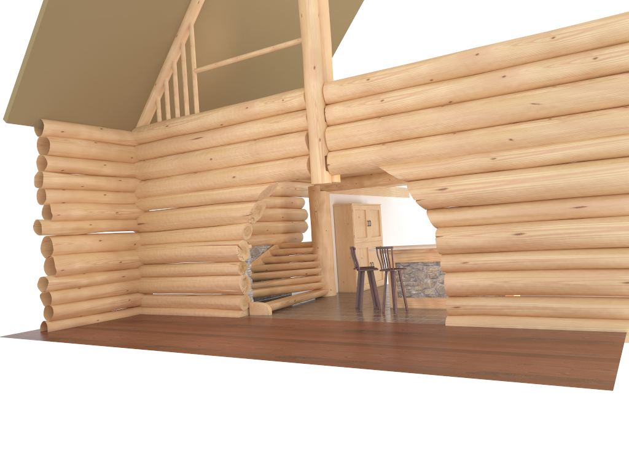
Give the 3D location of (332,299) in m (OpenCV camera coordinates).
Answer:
(0.43, 1.57, 13.48)

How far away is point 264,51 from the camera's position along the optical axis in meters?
11.1

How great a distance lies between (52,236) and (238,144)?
436 cm

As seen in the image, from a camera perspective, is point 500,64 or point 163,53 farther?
point 163,53

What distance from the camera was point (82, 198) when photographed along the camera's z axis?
1189 cm

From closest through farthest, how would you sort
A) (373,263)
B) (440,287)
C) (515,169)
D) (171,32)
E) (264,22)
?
1. (515,169)
2. (440,287)
3. (171,32)
4. (264,22)
5. (373,263)

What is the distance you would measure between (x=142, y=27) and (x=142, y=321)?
629 cm

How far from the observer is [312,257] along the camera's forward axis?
14270 millimetres

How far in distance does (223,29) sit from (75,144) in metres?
4.48

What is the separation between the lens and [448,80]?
9090mm

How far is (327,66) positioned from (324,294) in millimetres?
5899

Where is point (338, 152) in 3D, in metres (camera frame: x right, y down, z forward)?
(0.44, -1.57, 10.17)

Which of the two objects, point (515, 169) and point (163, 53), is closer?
point (515, 169)

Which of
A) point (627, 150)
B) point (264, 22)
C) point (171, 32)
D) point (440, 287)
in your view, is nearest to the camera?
point (627, 150)

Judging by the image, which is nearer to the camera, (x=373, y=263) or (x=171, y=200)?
(x=171, y=200)

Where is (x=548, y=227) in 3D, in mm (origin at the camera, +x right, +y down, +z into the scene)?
(3532, -125, 8210)

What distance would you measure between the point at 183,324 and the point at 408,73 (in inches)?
255

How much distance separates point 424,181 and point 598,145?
2675 mm

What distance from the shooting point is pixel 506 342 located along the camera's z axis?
748cm

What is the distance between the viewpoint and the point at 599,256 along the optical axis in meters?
7.86

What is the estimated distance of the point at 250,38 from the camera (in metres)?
14.0

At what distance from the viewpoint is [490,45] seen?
8661 millimetres

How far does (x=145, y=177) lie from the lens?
1301cm
